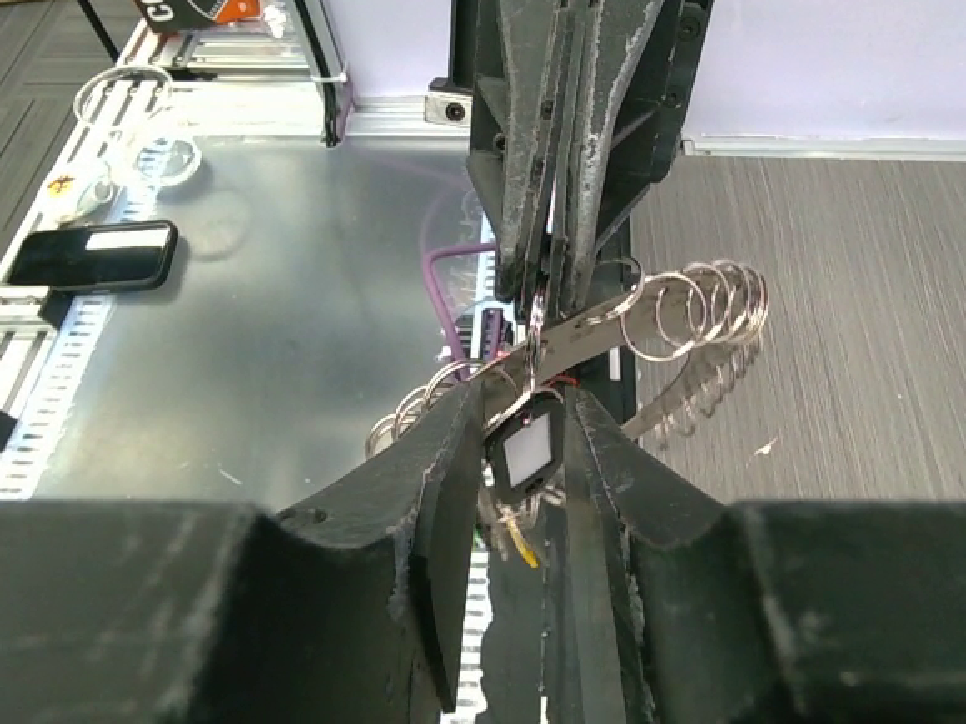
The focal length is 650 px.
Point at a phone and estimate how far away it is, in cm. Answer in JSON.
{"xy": [90, 253], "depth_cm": 60.6}
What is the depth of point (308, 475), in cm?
50.7
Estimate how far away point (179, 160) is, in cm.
67.6
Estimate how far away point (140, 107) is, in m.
0.725
